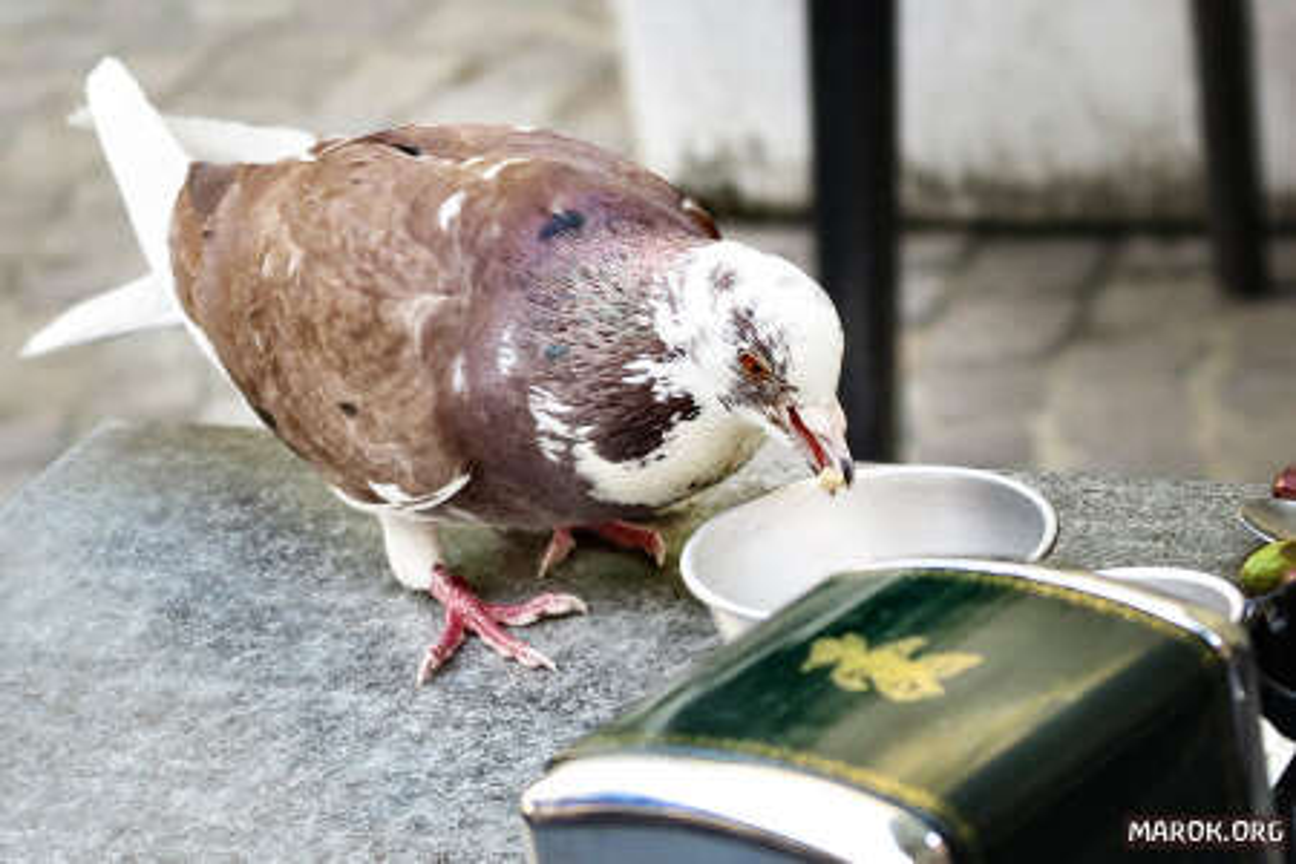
How long is the white bowl near (x=856, y=534) in reality, in millimetres? Just the number.
Answer: 98
With the gripper opened to 190 millimeters, will the pigeon fit between the fingers? (yes/no)
Answer: Yes.
Depth estimate for the pigeon, please. Use millimetres. Just the number.
Answer: 891
